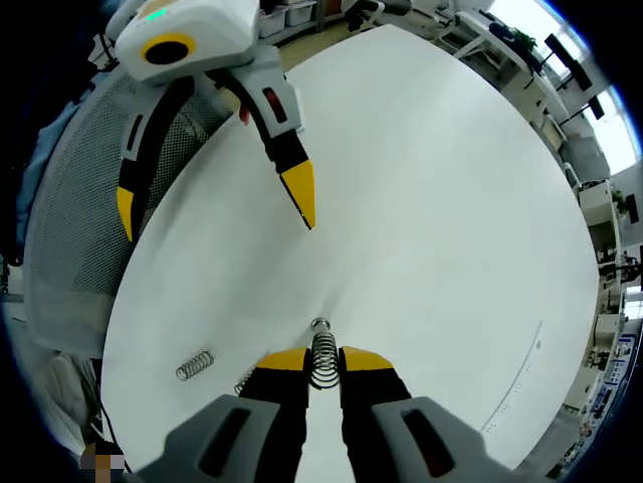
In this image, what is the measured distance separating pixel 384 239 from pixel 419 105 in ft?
0.710

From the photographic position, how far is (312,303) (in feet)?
0.629

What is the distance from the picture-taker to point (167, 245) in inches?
7.38

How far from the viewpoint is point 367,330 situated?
0.191m

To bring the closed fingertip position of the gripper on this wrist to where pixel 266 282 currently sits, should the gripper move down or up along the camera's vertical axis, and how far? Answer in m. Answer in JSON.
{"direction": "up", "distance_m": 0.031}

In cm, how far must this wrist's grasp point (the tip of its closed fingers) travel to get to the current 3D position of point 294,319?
7.1

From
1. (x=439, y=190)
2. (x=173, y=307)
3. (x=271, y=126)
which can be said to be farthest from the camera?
(x=439, y=190)

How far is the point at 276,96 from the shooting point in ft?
0.344

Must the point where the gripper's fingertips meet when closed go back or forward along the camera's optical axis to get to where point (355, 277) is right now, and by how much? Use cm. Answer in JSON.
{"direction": "forward", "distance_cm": 7.2}

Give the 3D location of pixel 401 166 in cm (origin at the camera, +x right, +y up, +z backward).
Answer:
(8.5, 9.3, -21.6)

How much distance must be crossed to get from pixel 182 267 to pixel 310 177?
0.165 metres

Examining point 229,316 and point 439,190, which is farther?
point 439,190

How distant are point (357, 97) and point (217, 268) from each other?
267mm

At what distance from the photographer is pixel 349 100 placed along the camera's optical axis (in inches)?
8.85

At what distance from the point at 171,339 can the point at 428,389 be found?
299mm

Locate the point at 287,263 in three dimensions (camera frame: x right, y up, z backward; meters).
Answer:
(-0.035, -0.013, -0.195)

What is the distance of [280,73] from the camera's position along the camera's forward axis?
0.321 feet

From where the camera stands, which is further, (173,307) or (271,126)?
(173,307)

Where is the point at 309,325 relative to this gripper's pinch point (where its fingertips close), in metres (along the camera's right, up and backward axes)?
(-0.019, -0.010, -0.063)

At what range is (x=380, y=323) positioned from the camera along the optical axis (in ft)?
0.633

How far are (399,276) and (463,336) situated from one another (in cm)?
11.8

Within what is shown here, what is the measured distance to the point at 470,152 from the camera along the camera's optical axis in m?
0.230

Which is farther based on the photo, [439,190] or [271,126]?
[439,190]

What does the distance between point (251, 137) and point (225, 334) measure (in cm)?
21.5

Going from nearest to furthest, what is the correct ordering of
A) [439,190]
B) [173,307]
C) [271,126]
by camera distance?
1. [271,126]
2. [173,307]
3. [439,190]

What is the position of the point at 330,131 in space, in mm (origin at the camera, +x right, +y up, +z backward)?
(5, 134, -216)

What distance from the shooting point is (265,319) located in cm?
18.7
